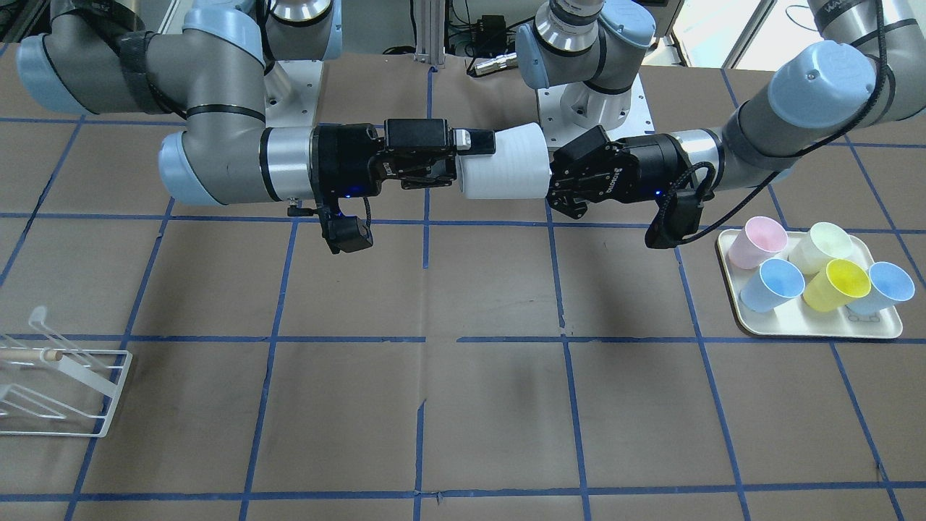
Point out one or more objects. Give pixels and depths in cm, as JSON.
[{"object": "aluminium frame post", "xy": [429, 14], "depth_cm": 109.0}, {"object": "white wire cup rack", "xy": [48, 388], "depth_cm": 78.1}]
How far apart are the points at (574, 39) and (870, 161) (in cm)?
74.8
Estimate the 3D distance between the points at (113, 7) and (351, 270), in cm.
51.0
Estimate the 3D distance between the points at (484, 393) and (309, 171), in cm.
46.9
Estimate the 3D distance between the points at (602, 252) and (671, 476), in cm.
39.7
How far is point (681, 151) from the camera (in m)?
0.555
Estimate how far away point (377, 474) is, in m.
0.744
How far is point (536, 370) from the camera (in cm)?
83.3
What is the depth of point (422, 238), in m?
0.952
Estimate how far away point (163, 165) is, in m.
0.494
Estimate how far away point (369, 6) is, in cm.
234.7
